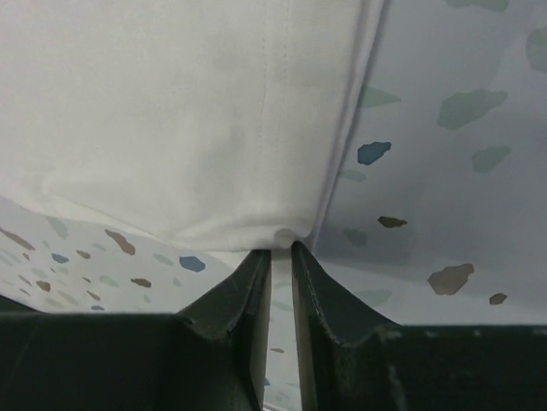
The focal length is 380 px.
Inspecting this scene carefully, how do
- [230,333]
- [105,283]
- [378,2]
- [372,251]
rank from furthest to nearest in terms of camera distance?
[105,283] > [372,251] > [378,2] > [230,333]

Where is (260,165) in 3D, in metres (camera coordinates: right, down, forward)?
(-0.004, -0.013, 0.123)

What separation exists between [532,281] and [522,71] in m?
0.074

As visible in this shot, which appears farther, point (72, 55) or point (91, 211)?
point (91, 211)

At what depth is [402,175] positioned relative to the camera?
11.0 centimetres

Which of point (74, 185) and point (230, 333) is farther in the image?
point (74, 185)

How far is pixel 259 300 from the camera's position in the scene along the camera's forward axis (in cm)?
9.6

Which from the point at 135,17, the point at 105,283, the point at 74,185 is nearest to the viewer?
the point at 135,17

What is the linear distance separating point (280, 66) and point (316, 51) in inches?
0.41

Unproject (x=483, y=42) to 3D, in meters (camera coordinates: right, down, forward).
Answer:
(0.045, -0.035, 0.079)

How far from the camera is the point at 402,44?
0.086m

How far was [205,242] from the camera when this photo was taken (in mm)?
162

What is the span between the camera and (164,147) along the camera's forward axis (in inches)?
5.26

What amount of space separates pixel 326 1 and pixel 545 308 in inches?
4.83

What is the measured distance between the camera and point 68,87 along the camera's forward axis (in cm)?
13.1

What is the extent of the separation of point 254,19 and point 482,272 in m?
0.106

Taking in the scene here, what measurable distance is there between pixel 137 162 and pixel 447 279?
0.122 m

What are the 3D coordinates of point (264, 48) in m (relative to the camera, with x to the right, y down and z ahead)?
(-0.002, -0.040, 0.097)

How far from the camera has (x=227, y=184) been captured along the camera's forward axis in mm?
134

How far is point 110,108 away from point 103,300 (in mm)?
180

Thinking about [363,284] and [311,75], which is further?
[363,284]

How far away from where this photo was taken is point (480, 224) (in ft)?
0.369

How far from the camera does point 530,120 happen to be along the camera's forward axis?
8.7cm
